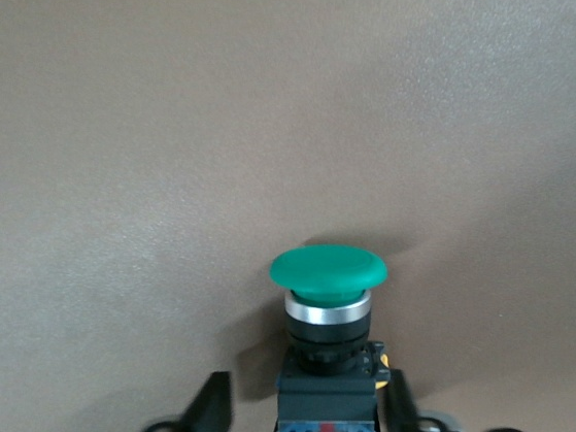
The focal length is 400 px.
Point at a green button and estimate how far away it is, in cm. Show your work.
Position in the image: (328, 275)
Opposite edges: (270, 275), (385, 275)
Size in pixels = 385 - 270 = 115 px
True size ≈ 3.7 cm
Distance from the camera = focal length * true size / size in pixels = 400 * 3.7 / 115 = 12.9 cm
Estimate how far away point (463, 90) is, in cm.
13.9
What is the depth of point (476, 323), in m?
0.153
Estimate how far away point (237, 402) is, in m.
0.159
